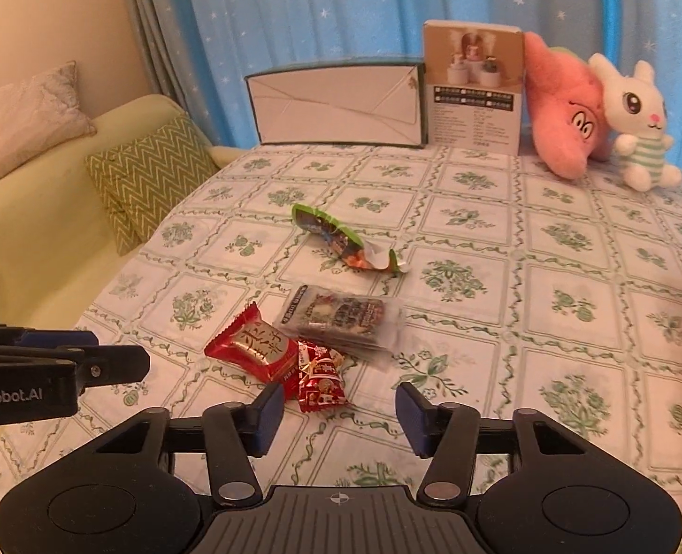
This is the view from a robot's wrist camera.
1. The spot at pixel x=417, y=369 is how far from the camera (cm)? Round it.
The depth at the spot at pixel x=417, y=369 is 21 cm.
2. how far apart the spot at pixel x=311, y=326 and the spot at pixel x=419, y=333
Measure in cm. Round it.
distance from the spot at pixel x=311, y=326 to the spot at pixel x=419, y=333 is roughly 7 cm
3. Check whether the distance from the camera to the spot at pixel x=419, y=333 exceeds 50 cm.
No.
